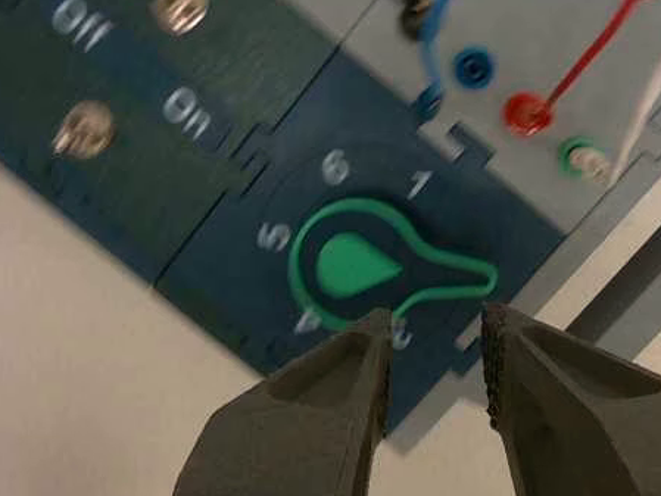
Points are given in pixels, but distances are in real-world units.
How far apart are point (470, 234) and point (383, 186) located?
0.109ft

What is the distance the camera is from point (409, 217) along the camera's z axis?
209mm

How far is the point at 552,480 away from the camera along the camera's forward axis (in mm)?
106

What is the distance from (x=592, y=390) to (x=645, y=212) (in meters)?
0.205

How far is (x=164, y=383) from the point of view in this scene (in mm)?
334

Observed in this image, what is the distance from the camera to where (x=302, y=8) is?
20.1cm

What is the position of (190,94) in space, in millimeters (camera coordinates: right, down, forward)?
(-46, -52, 213)

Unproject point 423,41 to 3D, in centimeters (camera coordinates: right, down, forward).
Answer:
(3.0, -6.6, 19.6)

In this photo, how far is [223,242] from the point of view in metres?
0.222

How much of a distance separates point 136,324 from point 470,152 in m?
0.204

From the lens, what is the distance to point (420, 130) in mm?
203

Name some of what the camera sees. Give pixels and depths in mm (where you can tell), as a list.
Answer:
- green knob (362, 267): 194 mm
- red wire (617, 22)

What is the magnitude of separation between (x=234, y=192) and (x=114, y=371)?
0.164 meters

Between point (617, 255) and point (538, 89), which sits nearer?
point (538, 89)

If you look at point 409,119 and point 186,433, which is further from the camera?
point 186,433

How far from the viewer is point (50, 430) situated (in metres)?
0.351

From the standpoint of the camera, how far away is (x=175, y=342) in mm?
328

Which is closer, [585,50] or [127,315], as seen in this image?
[585,50]
